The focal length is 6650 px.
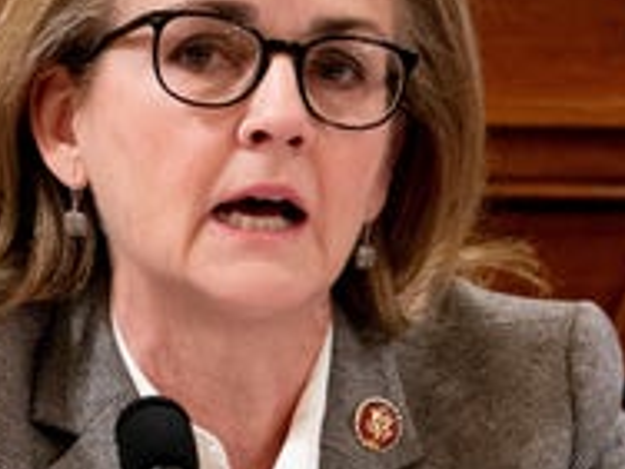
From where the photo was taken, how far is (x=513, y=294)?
17.4 ft

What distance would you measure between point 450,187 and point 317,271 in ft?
1.15

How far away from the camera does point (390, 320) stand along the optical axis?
479 cm

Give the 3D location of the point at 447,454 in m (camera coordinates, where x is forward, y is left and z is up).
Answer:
(4.69, -0.09, -0.15)

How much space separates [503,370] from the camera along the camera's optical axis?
4748 mm

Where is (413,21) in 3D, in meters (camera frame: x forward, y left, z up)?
(4.75, -0.07, 0.15)

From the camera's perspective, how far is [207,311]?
4.55 meters

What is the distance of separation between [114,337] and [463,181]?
1.10ft

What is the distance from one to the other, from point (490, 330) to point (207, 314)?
324 millimetres

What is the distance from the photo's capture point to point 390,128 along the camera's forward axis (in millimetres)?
4700

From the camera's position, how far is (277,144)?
4.45 m

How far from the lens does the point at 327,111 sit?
453 centimetres

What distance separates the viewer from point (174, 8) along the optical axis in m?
4.49

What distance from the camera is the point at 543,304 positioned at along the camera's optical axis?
15.9 feet

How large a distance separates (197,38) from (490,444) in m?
0.39

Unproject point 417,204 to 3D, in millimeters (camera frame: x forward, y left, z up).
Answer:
(4844, -76, 22)

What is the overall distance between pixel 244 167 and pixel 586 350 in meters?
0.39

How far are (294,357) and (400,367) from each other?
162 millimetres
